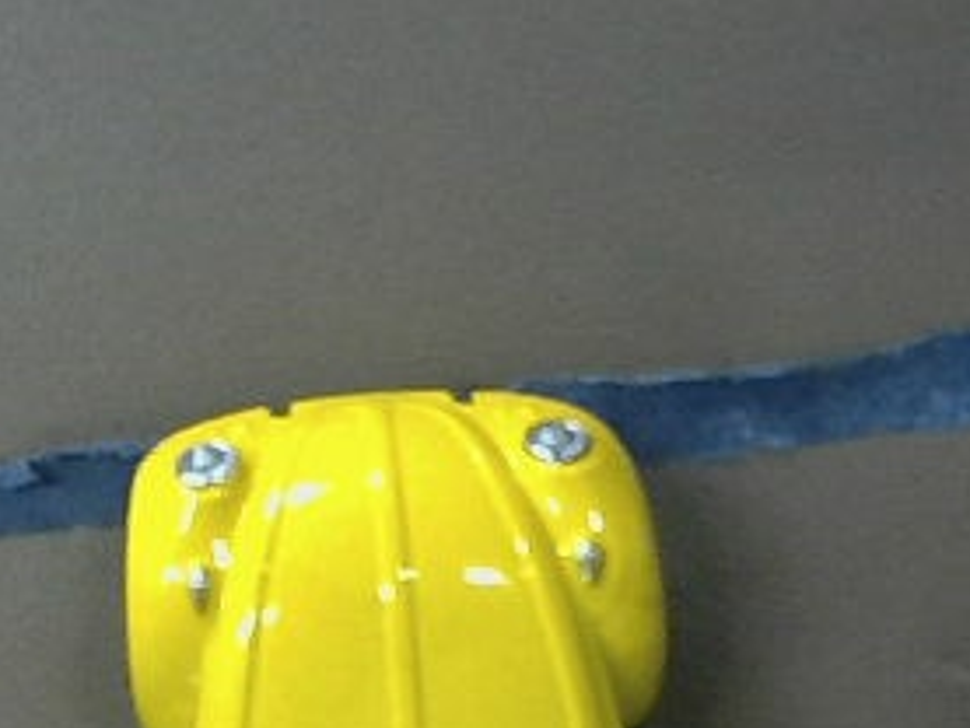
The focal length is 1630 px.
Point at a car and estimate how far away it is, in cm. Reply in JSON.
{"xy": [397, 607], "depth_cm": 13.0}
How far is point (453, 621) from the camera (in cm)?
12.9
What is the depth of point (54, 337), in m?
0.16
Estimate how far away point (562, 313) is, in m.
0.16
